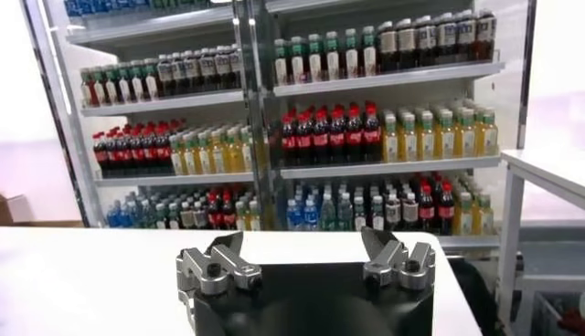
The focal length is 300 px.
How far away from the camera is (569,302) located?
1.078 metres

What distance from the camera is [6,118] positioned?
7.401 ft

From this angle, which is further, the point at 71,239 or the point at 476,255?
the point at 476,255

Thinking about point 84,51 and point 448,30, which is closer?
point 448,30

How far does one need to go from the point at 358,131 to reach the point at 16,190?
279.0 centimetres

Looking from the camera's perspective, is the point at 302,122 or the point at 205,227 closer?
the point at 302,122

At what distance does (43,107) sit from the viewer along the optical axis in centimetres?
217.0

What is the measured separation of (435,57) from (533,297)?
37.99 inches

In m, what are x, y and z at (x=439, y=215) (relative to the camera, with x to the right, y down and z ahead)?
(0.598, 0.181, 1.257)

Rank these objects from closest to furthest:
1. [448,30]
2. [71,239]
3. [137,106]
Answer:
1. [71,239]
2. [448,30]
3. [137,106]

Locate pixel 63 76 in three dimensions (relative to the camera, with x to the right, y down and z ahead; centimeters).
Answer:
(-160.5, -65.9, 207.6)

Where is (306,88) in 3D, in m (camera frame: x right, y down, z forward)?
(0.045, -0.341, 1.239)

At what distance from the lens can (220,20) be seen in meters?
1.257

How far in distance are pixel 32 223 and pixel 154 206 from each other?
1.739m

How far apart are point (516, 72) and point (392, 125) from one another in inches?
20.14

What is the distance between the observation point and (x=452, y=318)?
1.159 feet

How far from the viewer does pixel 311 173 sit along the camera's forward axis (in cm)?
129.4

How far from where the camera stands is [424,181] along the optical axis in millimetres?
1304

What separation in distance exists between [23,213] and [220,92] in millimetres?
2347

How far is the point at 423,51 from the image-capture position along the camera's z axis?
1.169 m

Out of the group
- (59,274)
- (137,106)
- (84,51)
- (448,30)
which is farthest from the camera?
(84,51)

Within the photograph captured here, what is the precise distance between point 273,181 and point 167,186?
0.774m

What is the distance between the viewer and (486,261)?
1.197 meters
